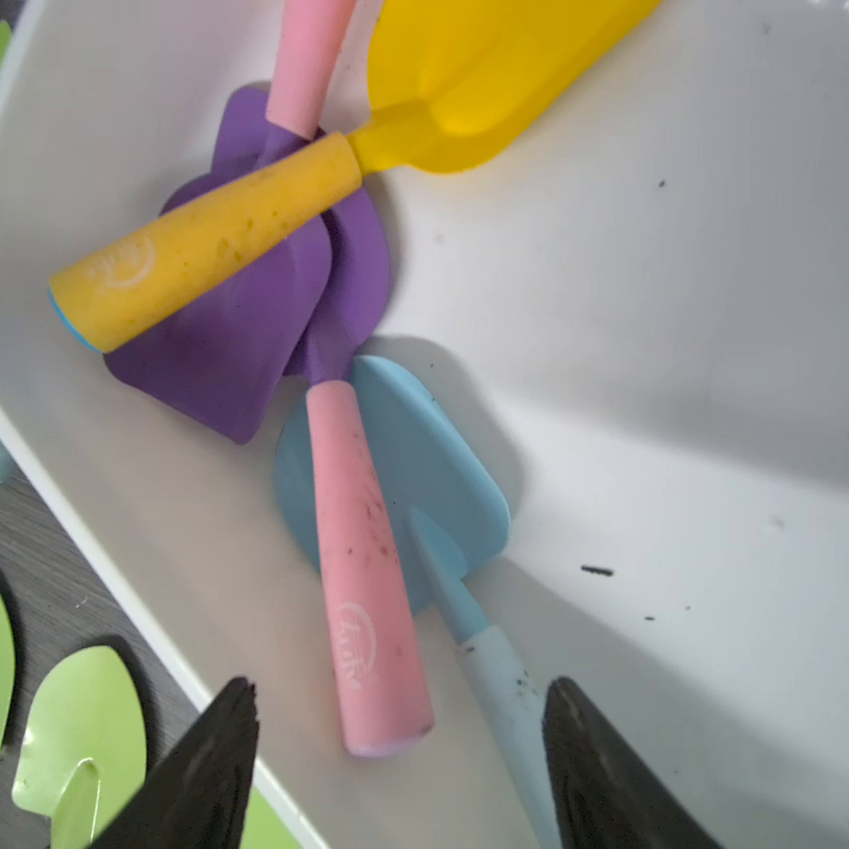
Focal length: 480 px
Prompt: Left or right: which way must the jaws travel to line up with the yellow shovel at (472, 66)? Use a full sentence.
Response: For alignment with the yellow shovel at (472, 66), the direction of travel is right.

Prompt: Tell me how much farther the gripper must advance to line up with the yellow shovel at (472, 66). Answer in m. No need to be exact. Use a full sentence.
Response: Projected onto the approach axis, the distance from the fingertips to the yellow shovel at (472, 66) comes to 0.11 metres.

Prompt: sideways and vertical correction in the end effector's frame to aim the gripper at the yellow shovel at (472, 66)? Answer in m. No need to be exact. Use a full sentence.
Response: The alignment correction needed for the yellow shovel at (472, 66) in the tool frame is 0.02 metres to the right and 0.11 metres up.

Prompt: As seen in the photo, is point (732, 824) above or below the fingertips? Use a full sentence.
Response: In the photo, point (732, 824) is below the fingertips.

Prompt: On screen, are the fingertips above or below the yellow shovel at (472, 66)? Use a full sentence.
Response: The fingertips appear below the yellow shovel at (472, 66) in the image.

